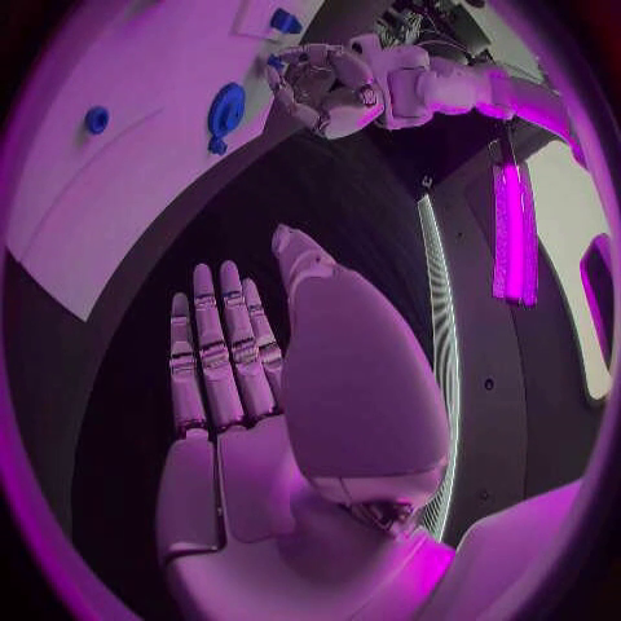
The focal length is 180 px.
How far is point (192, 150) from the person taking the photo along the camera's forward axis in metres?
0.149

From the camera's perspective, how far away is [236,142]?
0.770 feet

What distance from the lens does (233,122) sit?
163 mm

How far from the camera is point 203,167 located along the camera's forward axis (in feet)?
0.632
